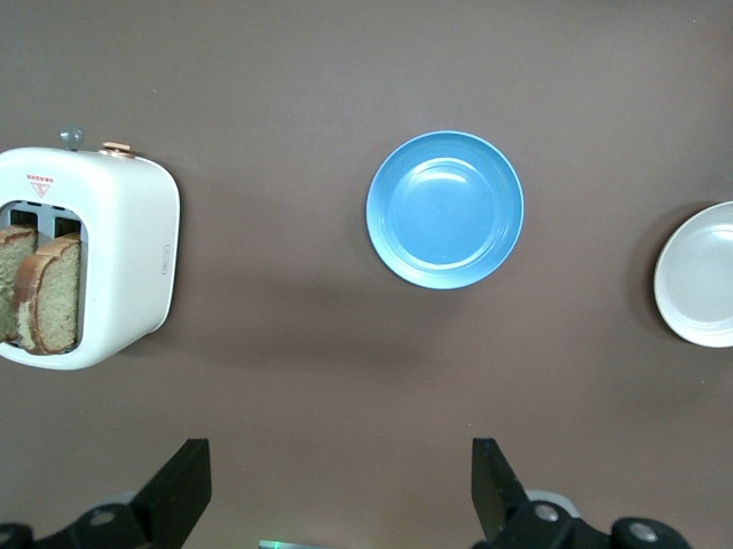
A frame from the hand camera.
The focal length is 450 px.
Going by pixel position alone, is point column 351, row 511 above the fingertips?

no

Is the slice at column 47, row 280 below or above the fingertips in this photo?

above

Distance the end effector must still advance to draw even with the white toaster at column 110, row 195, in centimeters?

27.8 cm

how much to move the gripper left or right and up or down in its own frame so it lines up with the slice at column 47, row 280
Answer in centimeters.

left by 27.9 cm and up by 4.1 cm

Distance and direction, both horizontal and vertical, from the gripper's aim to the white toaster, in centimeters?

left by 24.5 cm and up by 12.1 cm

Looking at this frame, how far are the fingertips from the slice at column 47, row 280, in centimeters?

36.5 cm

